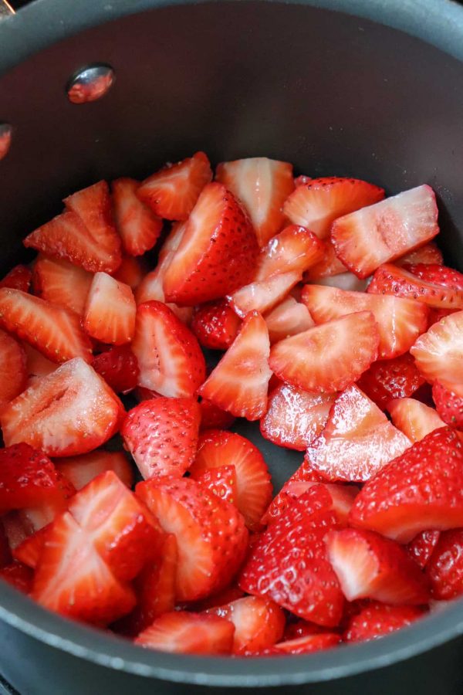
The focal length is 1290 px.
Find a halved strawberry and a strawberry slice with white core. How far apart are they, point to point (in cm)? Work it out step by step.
Halved strawberry: at (382, 308), depth ≈ 38.8 cm
Strawberry slice with white core: at (327, 354), depth ≈ 38.1 cm
Gap in the image plane ≈ 2.2 cm
Depth gap = 38.8 − 38.1 = 0.7 cm
Straight-line distance = √(gap in the image plane² + depth gap²) = √(2.2² + 0.7²) = 2.3 cm
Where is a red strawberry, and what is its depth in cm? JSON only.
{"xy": [297, 561], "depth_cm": 33.5}
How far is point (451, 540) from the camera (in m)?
0.35
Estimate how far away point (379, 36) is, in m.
0.36
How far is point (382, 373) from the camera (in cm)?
39.1
